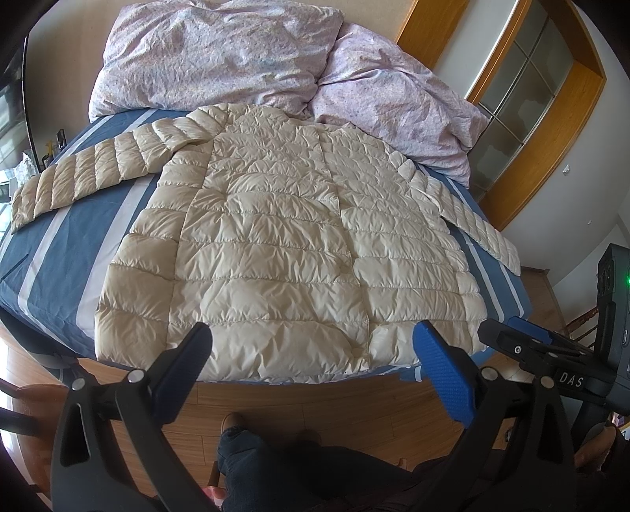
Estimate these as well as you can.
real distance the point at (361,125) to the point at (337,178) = 27.4 cm
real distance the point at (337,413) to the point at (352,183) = 87.2 cm
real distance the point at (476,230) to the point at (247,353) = 57.6 cm
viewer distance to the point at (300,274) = 25.9 cm
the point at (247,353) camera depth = 18.6 cm
